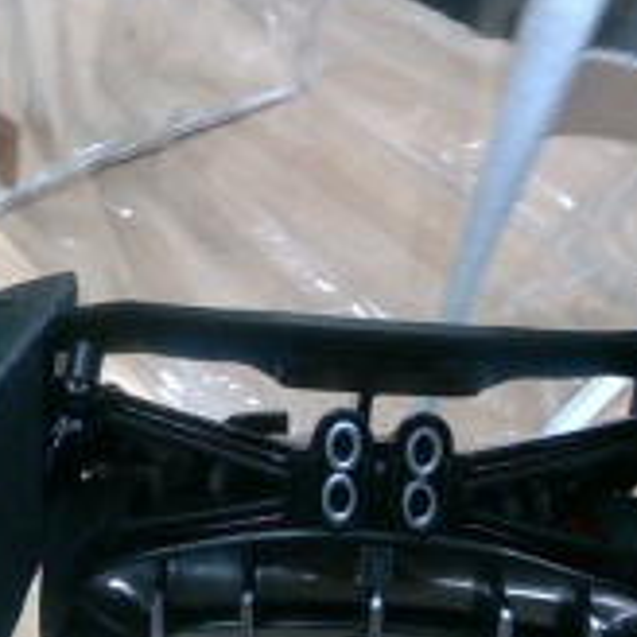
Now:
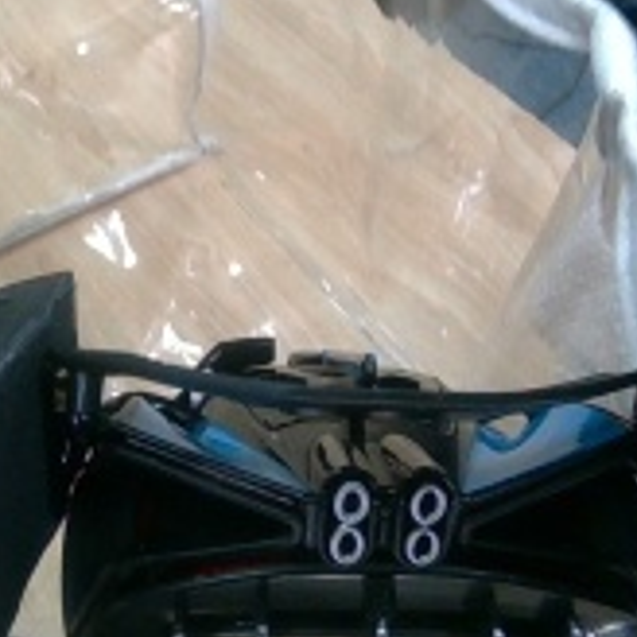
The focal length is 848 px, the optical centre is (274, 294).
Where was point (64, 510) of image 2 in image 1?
on the gripper
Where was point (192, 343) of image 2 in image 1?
[335, 211]
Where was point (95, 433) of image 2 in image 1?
on the gripper
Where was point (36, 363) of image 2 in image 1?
on the gripper
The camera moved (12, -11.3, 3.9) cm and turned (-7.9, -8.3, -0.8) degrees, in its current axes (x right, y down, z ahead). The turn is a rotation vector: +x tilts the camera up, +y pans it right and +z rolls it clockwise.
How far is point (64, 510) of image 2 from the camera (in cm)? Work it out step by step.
Same point in image 1: it moves with the camera, so can't triangulate
Depth ≈ 9.3 cm
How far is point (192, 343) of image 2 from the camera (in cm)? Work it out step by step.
Same point in image 1: (335, 211)
Lens distortion: small
Corrected for the turn = (335, 211) rotated by (7.9, 8.3, 0.8) degrees = (466, 89)
Disparity in x = 466 - 192 = 274 px
Pixels from centre = 466 - 274 = 192 px
Depth = (focal length × move right - pixels from centre × move ahead) / disparity = (848 × 12 - 192 × 3.9) / 274 = (10176 - 748.8) / 274 = 9427.2 / 274 = 34.4 cm
